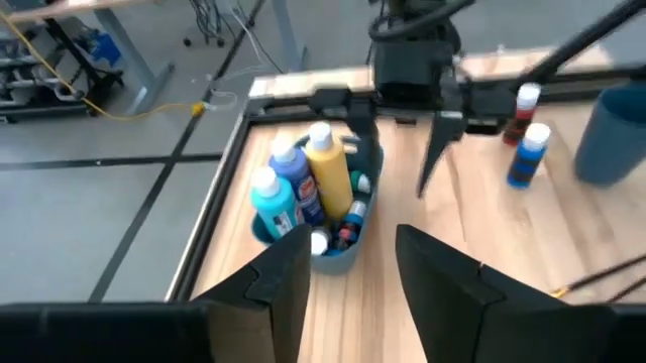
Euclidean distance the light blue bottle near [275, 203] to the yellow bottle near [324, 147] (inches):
3.7
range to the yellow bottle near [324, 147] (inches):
16.1
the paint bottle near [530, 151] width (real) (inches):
1.3
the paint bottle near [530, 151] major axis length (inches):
4.0
